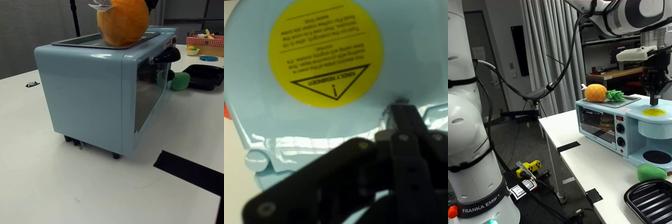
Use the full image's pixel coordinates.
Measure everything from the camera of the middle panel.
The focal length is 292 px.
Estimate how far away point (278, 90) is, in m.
0.172
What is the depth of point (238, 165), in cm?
42.5
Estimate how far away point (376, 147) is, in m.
0.123
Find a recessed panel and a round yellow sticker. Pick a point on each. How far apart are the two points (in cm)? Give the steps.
Recessed panel: pixel (442, 116), depth ≈ 17.9 cm
Round yellow sticker: pixel (326, 51), depth ≈ 16.5 cm
Difference in the image plane ≈ 8.0 cm
Depth difference = 17.9 − 16.5 = 1.4 cm
Distance = √(difference in the image plane² + depth difference²) = √(8.0² + 1.4²) = 8.1 cm
